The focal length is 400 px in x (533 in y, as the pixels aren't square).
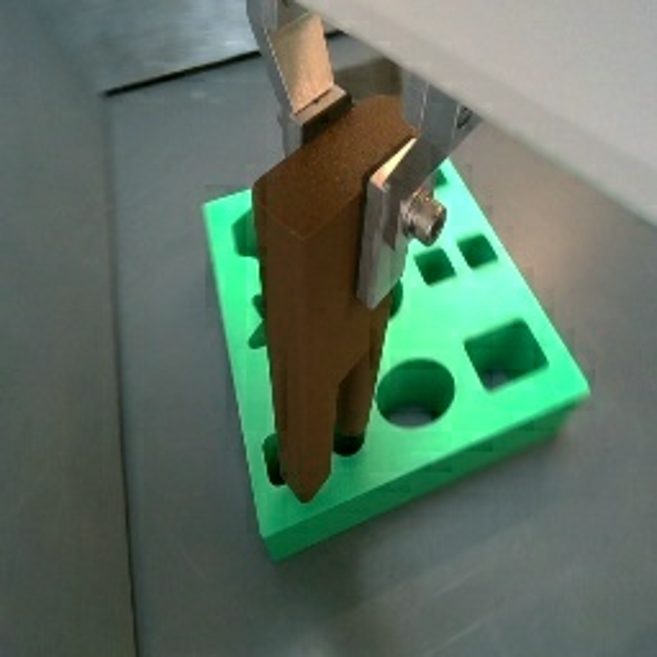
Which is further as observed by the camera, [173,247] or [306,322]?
[173,247]

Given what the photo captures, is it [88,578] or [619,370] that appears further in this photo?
[619,370]

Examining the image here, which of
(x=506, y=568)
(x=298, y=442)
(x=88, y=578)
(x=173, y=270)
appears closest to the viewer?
(x=298, y=442)

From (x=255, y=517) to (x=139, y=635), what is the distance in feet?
0.292

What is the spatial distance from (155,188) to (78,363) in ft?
0.636

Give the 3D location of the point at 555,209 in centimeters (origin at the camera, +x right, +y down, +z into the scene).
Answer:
(24.6, -9.6, 41.8)

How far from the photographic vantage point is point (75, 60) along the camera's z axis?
0.514 metres

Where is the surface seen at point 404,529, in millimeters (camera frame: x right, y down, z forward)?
(58, 104, 280)

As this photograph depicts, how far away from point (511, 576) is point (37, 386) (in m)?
0.336

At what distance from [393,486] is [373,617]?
6.5 centimetres

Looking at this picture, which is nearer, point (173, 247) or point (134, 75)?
point (173, 247)

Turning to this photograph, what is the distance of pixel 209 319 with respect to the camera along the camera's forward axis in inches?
14.29

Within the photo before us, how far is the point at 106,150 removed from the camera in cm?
47.6

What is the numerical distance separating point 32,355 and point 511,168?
0.475m

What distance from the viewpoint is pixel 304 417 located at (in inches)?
6.69

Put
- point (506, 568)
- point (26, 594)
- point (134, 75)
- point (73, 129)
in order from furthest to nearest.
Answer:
point (134, 75) > point (73, 129) > point (506, 568) > point (26, 594)

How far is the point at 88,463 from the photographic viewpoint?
0.277 m

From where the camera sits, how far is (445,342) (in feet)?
0.947

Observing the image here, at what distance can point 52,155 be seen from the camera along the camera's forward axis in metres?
0.393

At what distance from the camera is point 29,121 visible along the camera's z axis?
15.32 inches

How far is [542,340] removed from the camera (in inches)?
11.34

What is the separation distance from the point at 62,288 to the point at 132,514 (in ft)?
0.501

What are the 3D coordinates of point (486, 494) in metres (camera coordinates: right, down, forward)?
(0.120, 0.088, 0.290)
